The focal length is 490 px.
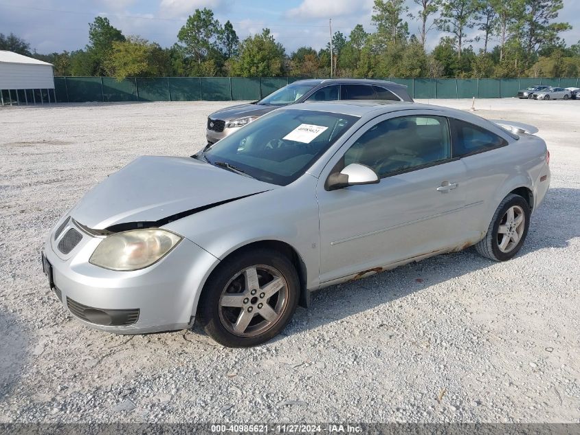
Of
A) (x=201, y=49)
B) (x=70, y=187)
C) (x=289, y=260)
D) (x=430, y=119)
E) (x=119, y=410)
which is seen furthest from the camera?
(x=201, y=49)

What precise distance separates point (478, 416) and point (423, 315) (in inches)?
46.3

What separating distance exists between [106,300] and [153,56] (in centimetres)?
5026

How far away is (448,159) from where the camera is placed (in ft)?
14.3

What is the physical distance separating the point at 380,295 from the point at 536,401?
1.55m

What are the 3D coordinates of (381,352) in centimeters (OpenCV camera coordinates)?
(62, 92, 334)

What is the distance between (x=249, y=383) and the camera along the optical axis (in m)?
3.00

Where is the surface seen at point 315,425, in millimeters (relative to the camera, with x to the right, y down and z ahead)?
(135, 1116, 2652)

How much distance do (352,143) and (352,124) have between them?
0.21 m

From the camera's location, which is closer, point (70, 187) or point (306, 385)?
point (306, 385)

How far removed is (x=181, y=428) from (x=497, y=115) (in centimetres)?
2676

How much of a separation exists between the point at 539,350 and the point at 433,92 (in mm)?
52795

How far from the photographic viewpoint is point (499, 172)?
15.2 ft

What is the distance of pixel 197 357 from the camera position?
3.26m

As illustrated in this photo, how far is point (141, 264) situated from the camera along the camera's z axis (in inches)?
116

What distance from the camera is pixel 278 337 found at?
11.6 ft

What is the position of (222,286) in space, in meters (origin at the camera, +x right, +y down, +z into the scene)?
(-0.43, 0.43, 3.12)

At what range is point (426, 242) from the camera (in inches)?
166

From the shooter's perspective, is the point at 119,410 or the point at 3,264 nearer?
the point at 119,410

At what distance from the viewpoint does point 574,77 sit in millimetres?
69528

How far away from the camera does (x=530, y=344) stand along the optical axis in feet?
11.4

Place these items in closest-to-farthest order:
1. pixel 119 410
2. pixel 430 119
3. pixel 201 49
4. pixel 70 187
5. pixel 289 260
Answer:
pixel 119 410, pixel 289 260, pixel 430 119, pixel 70 187, pixel 201 49

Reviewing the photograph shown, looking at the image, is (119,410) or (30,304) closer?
(119,410)
